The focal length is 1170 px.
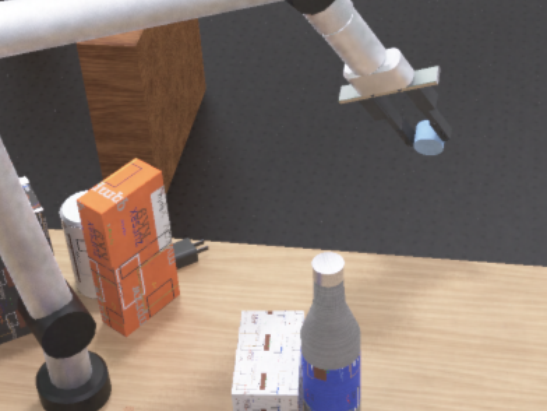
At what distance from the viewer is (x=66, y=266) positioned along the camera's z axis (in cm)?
146.2

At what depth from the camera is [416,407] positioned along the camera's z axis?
4.120 feet

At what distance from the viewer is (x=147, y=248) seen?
1.324 metres

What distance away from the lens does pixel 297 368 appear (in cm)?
120.5

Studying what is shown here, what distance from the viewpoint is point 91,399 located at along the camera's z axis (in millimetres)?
1255

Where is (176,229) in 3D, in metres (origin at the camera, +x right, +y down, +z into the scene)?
(-0.242, 0.061, 2.917)

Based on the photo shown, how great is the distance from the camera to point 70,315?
1.182m

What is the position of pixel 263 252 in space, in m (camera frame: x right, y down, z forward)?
(-0.013, 0.058, 1.462)

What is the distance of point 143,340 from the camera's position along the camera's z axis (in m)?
1.356

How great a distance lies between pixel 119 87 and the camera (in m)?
2.758

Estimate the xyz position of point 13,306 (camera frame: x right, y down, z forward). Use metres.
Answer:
(-0.299, 0.116, 1.338)

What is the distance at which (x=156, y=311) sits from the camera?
1.387 meters
